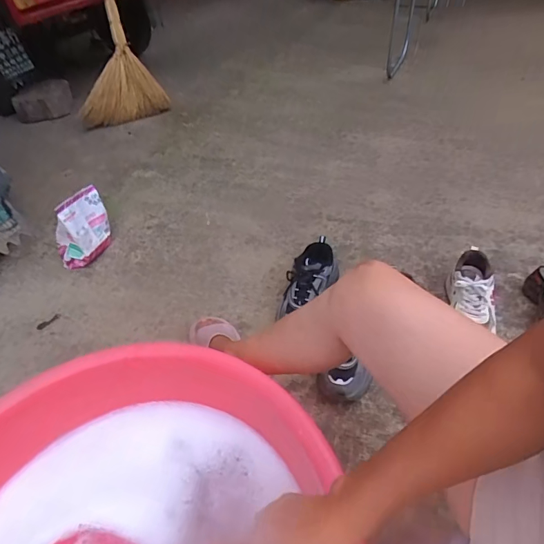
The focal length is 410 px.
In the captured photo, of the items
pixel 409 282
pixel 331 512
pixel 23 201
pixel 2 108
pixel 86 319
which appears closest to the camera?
pixel 331 512

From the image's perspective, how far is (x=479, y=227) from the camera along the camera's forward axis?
126.9cm

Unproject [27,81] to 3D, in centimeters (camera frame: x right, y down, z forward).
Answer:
(-122.1, -94.9, 204.6)

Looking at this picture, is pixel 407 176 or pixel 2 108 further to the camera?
pixel 2 108

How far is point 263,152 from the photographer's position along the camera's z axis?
1.788 m

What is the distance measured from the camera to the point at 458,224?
1.300 m

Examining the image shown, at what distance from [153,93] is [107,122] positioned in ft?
0.899

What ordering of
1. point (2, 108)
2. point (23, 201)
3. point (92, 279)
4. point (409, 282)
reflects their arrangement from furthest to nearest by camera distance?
point (2, 108) > point (23, 201) > point (92, 279) > point (409, 282)

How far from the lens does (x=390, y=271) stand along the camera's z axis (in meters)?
0.557

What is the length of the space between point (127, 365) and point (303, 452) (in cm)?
36.0

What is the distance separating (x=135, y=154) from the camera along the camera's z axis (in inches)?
72.02

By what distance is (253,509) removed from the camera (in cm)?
65.0

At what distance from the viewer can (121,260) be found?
4.255 feet

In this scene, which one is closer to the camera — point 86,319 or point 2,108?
point 86,319

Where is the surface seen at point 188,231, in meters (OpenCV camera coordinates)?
(-0.279, -0.136, 1.377)

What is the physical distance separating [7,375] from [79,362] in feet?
1.336

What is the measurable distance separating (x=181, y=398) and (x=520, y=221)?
1.146 m

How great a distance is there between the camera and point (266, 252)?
1.284 metres

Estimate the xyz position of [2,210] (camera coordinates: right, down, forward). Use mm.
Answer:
(-733, -168, 1115)

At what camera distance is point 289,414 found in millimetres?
653

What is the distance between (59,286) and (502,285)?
126.0 centimetres

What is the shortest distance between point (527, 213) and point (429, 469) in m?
1.258

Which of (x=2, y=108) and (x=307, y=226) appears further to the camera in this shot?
(x=2, y=108)
